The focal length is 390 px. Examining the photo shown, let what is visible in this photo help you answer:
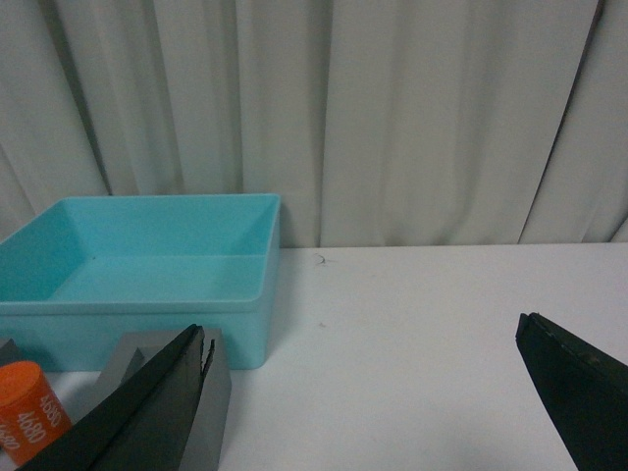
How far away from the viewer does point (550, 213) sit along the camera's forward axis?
596 mm

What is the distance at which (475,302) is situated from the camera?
1.677 feet

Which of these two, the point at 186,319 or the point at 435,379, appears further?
the point at 435,379

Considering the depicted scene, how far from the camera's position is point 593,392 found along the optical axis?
3.01 inches

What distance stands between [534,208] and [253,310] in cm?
46.8

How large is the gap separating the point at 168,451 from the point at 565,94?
22.69 inches

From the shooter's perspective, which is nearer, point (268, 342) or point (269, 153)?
point (268, 342)

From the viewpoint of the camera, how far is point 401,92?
495 millimetres

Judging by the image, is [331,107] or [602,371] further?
[331,107]

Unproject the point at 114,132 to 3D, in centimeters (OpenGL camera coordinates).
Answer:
(-27.4, 14.6, -52.9)

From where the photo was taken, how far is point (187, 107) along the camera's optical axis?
49.3cm

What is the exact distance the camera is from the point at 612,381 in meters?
0.07

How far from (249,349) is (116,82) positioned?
352 mm

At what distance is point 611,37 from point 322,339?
19.01 inches

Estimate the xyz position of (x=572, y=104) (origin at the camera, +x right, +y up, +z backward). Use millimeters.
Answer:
(330, 174, -496)

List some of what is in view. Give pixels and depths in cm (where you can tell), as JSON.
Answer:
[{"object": "orange cylinder", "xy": [27, 407], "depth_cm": 30.1}, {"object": "square-recess cube", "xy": [211, 402], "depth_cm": 31.5}, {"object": "blue box", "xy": [147, 314]}]

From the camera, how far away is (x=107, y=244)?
23.38 inches

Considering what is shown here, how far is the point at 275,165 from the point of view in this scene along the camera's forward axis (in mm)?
542
